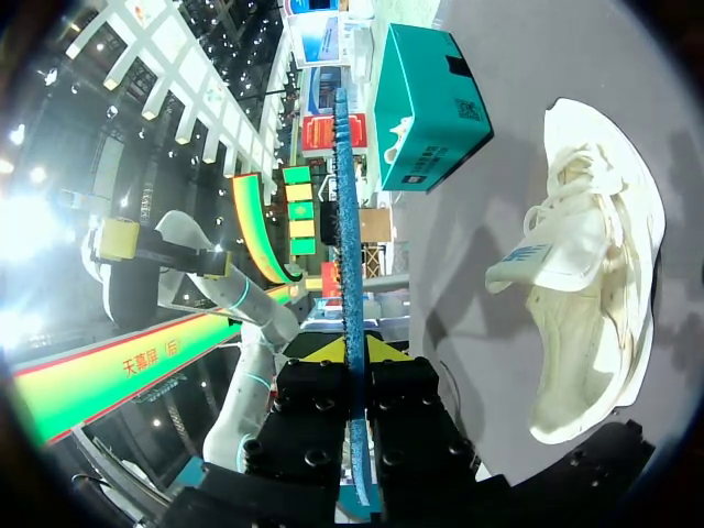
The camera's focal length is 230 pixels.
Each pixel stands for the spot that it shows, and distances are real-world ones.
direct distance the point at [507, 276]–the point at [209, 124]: 7.45 m
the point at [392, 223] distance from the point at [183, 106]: 6.32 m
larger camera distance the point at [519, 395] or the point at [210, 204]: the point at [210, 204]
